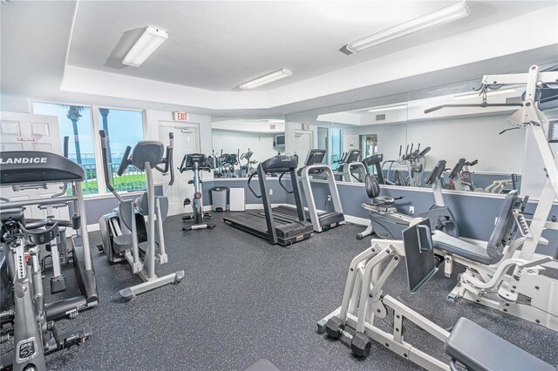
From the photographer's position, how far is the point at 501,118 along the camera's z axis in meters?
3.83

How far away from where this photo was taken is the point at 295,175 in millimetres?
4469

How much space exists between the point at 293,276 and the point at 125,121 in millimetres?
4886

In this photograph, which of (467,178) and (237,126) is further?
(237,126)

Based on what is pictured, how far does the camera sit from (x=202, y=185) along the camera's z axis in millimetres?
6371

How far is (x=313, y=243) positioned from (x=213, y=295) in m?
1.91

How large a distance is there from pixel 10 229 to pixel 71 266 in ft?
6.45

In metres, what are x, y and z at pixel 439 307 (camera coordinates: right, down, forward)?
(1.48, 1.13, 2.30)

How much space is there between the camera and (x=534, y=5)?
2.45 meters

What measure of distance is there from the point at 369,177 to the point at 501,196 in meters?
1.71

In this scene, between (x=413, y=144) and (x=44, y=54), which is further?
(x=413, y=144)

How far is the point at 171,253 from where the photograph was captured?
369 centimetres

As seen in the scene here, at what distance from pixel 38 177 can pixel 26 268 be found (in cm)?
67

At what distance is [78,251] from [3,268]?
0.78 meters

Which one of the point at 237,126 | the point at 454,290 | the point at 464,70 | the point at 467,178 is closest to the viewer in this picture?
the point at 454,290

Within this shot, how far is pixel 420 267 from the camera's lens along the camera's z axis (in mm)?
1559

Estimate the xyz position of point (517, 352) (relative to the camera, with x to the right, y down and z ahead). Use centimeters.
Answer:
(109, 76, 114)

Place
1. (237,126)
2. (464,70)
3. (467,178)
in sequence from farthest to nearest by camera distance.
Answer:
(237,126) > (467,178) > (464,70)

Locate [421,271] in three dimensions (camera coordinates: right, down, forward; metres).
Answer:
(0.89, 0.54, 1.56)

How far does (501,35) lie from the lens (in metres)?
2.73

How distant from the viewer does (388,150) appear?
5.29m

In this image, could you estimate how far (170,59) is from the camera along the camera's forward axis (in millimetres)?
3668

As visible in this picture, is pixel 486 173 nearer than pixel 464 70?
No
